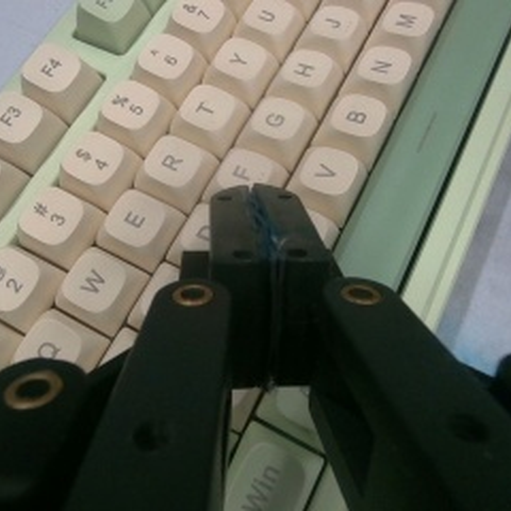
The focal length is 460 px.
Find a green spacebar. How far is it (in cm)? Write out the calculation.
Location: (399, 196)
Edge pixels: (397, 121), (457, 148)
Size in the image = √((457 − 397)² + (148 − 121)²) = 66 px
Actual size ≈ 1.7 cm
Depth = focal length × actual size / size in the image = 460 × 1.7 / 66 = 11.8 cm
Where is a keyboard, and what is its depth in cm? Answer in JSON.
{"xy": [343, 101], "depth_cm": 12.5}
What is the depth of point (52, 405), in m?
0.059
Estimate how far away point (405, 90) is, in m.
0.129
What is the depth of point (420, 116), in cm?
12.2
